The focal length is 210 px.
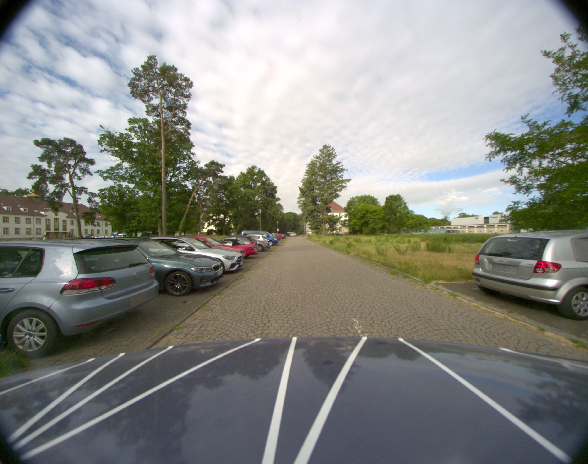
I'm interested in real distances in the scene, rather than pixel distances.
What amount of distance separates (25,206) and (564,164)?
128385 mm

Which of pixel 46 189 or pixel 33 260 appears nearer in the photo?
pixel 33 260

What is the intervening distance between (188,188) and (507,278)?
206 feet

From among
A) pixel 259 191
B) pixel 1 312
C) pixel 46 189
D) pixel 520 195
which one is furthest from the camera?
pixel 259 191

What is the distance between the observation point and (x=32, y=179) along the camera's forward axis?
124 ft

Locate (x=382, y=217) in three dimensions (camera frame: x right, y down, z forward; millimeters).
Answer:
(25516, -4789, 60398)

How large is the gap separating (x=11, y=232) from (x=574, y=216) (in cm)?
12273

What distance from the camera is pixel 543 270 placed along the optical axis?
11.9 ft

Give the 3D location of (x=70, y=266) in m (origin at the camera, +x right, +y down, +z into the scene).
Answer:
(-3.07, 0.44, 2.82)

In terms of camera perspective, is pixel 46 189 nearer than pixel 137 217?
Yes

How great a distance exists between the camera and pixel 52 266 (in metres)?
2.74

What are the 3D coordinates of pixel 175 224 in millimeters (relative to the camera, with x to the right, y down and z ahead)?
(-28829, -2450, 49791)

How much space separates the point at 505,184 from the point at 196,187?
171 feet

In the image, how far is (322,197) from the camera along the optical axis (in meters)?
68.5

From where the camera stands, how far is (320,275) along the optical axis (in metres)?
7.67

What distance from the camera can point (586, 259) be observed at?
352 cm

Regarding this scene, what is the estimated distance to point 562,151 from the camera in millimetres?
6348

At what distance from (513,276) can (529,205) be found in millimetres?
6167

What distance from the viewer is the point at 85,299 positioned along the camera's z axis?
281 centimetres

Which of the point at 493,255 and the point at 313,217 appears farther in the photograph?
the point at 313,217

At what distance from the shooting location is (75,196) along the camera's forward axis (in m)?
42.6

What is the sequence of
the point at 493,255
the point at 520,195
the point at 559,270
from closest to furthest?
the point at 559,270 < the point at 493,255 < the point at 520,195

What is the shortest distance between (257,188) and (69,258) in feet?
244
